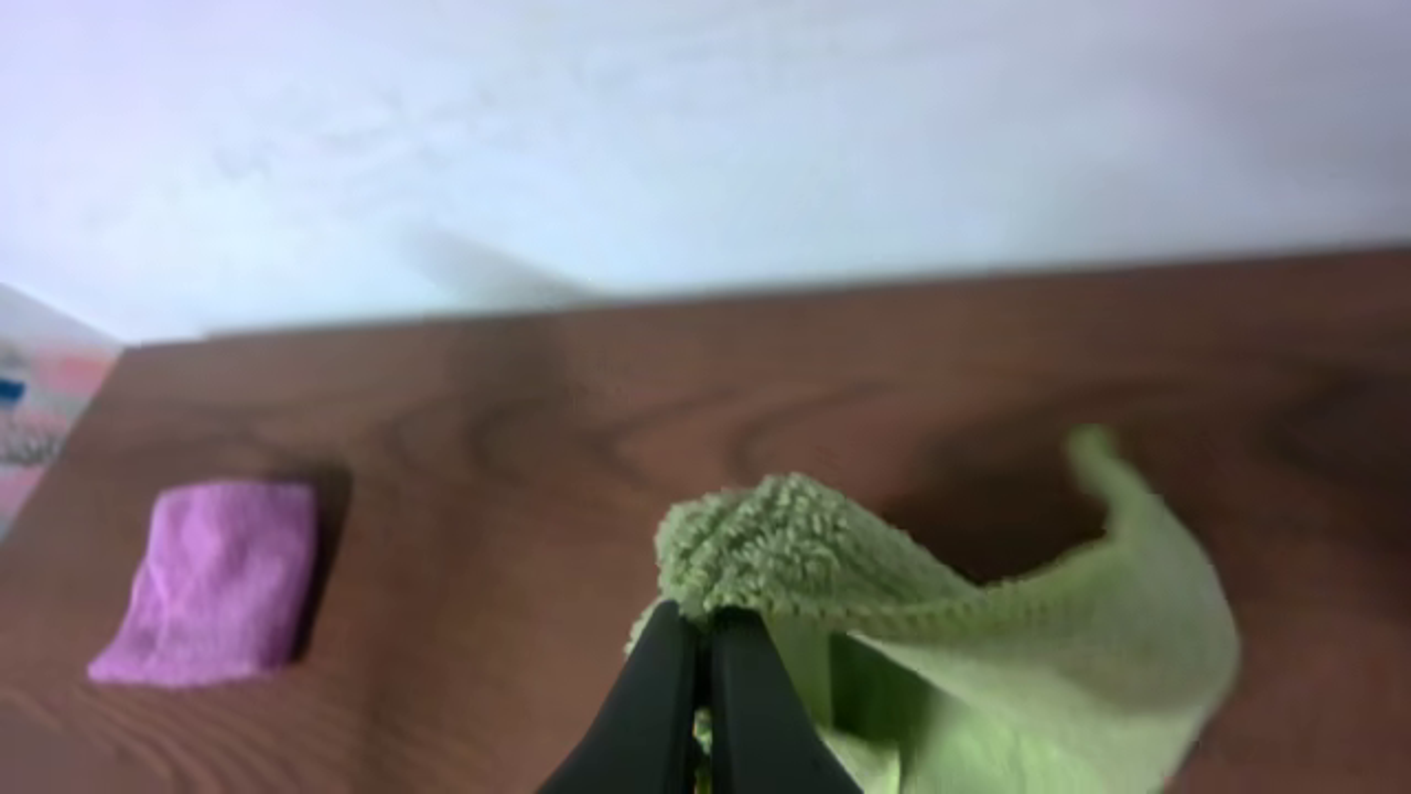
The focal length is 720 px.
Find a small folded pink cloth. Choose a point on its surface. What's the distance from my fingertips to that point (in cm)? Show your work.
Where the fingertips would meet: at (697, 656), depth ≈ 9.5 cm
Small folded pink cloth: at (210, 578), depth ≈ 47.3 cm
Ahead = object depth - fingertip depth = 47.3 - 9.5 = 37.8 cm
Right of the fingertips ≈ -32.6 cm
Down from the fingertips ≈ 8.9 cm
Total distance = √(ahead² + right² + down²) = √(37.8² + (-32.6)² + 8.9²) = 50.7 cm
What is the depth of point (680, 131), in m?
0.39
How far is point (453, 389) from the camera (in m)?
0.53
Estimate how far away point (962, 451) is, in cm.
33.9
